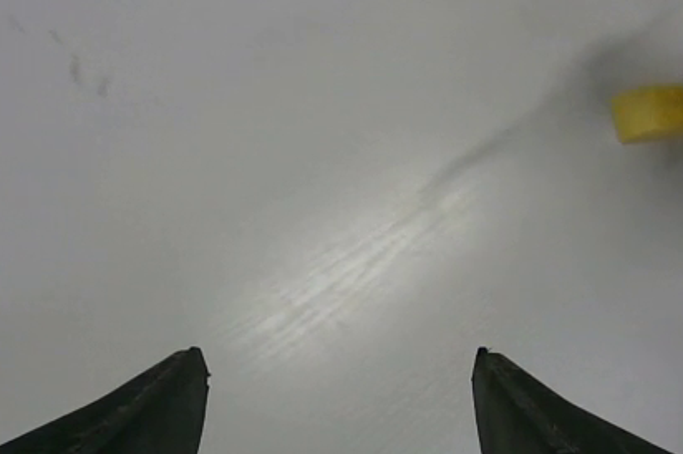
Sharing only one half of the picture, right or left, which half would mostly leave out the yellow brick located at (649, 113)? Answer: left
From the camera's perspective, if the gripper moves sideways to knock the yellow brick located at (649, 113) aside, is the gripper side closest to the yellow brick located at (649, 113) its right or left? Answer: right
